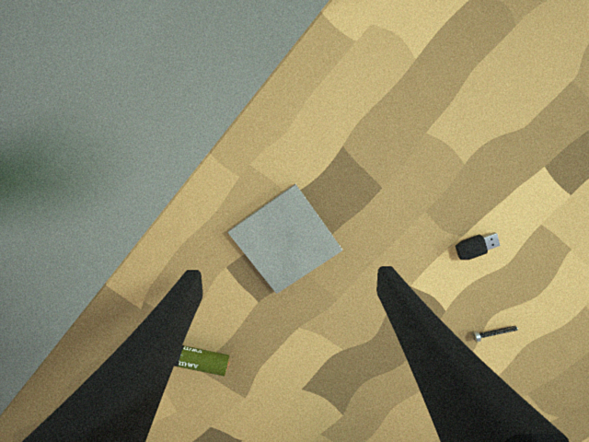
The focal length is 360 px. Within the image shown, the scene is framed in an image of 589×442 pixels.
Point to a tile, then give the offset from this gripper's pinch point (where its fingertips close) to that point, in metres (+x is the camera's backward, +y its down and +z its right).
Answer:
(285, 238), offset (-0.141, -0.011, -0.005)

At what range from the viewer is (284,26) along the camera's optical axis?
3.288 feet

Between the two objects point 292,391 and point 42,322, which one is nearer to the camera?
point 292,391

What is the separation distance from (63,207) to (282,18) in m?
0.88

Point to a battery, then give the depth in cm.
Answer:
[202,360], 31.3 cm

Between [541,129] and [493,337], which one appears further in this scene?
[493,337]

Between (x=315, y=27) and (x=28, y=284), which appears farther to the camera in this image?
(x=28, y=284)

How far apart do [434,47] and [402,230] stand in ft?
0.47

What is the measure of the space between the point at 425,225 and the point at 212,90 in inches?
35.80

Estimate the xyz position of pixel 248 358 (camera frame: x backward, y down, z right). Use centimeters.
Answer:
(-33.2, 12.8, -4.3)

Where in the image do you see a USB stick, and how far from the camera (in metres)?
(477,246), 0.295 metres

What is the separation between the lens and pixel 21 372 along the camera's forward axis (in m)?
1.29

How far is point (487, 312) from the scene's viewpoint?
324 millimetres

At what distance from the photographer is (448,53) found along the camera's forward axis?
0.868 feet

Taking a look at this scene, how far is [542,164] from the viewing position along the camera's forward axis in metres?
0.29

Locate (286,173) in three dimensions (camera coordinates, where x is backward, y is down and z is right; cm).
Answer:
(-28.6, -3.8, -0.6)

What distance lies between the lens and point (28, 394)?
0.34m

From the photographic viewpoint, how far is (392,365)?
13.27 inches

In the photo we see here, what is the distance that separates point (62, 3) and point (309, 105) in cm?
108.4

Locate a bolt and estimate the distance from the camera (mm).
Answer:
(492,332), 322 mm

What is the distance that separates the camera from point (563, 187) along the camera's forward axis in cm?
29.3
